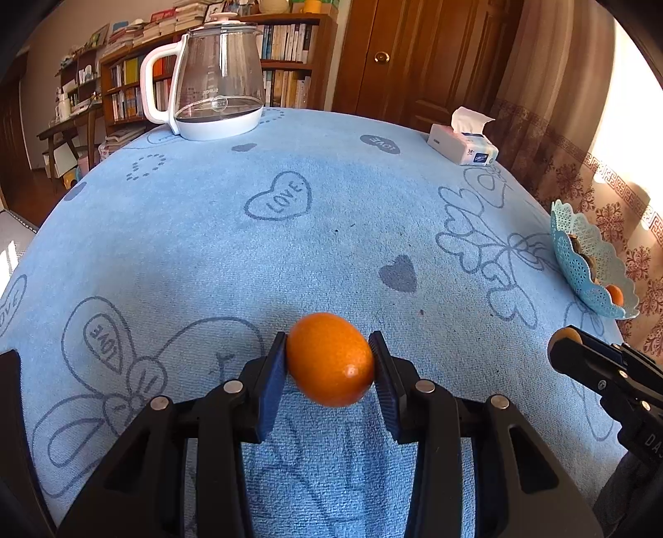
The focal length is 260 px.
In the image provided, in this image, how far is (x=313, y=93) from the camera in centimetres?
95.2

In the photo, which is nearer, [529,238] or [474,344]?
[474,344]

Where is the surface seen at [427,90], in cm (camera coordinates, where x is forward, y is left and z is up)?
(98.3, -50.3, 93.0)

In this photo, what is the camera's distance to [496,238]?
242 mm

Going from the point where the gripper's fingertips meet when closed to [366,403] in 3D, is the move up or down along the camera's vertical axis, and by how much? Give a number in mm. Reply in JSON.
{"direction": "down", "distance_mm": 33}

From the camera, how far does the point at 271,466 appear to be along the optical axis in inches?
3.53

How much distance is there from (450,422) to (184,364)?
128mm

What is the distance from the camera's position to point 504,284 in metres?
0.197

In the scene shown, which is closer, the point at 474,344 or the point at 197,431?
the point at 197,431

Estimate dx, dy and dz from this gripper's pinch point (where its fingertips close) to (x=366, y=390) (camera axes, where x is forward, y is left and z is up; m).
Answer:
(-0.031, -0.016, -0.015)

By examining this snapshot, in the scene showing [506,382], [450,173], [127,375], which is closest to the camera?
[127,375]

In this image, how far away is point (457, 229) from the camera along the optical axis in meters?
0.239

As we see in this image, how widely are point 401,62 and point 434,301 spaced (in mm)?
1329

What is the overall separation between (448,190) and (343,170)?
0.139 meters

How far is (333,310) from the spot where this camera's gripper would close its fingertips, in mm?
29

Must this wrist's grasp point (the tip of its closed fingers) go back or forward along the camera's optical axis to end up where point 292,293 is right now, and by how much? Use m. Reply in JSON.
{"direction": "forward", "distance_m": 0.029}

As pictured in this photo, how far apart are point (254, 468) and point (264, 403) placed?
0.052 m

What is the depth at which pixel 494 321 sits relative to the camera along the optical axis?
6.60 inches

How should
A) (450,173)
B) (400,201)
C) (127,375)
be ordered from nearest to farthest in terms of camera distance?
(127,375)
(400,201)
(450,173)

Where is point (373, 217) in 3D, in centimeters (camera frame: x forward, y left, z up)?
(22.8, -4.1, 5.1)

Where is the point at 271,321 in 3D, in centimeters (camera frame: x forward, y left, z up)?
(14.5, 3.4, -2.8)

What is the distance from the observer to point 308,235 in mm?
197

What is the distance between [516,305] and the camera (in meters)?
0.182

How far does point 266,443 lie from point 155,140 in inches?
16.28

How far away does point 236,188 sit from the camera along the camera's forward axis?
0.741 ft

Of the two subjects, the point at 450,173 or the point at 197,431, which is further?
the point at 450,173

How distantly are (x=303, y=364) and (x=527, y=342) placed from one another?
18.4 cm
